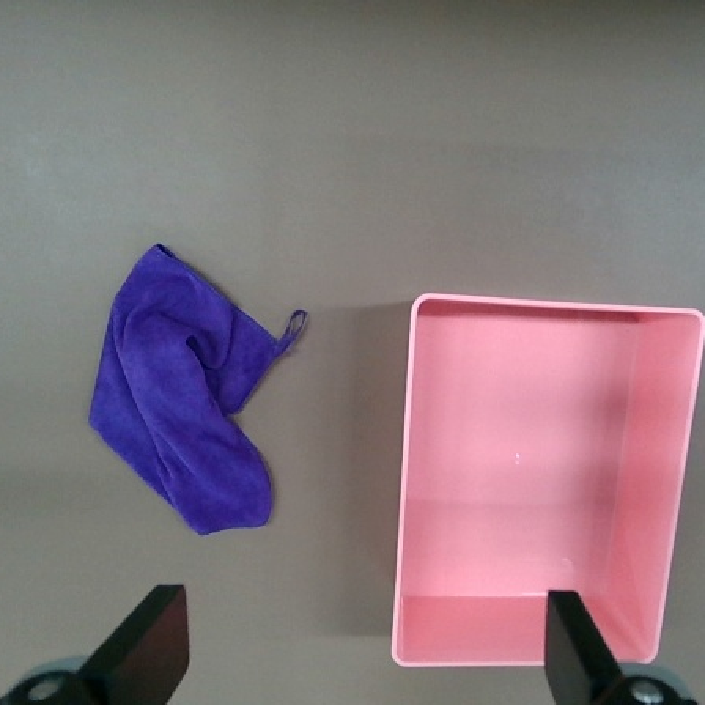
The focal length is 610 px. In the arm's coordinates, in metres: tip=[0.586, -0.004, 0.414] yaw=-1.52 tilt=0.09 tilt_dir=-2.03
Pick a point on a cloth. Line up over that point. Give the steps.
Cloth: pixel (183, 395)
Where the gripper would land: (364, 374)
Gap right in the image ~ -0.158 m
Gap up in the image ~ -0.009 m
Image right, in the arm's axes = (cos(yaw), sin(yaw)) = (cos(-1.52), sin(-1.52)) = (0.051, -0.999)
Image up, in the arm's axes = (-sin(yaw), cos(yaw)) = (0.999, 0.051)
Move = gap right * image right + gap up * image up = -0.158 * (0.051, -0.999) + (-0.009) * (0.999, 0.051) = (-0.017, 0.157) m
Target = tip + move = (0.586, -0.004) + (-0.017, 0.157) = (0.569, 0.153) m
Length of the move = sqrt((-0.017)**2 + 0.157**2) = 0.158 m
Lined up before the move (within 0.02 m)? 0.158 >= 0.02, so no
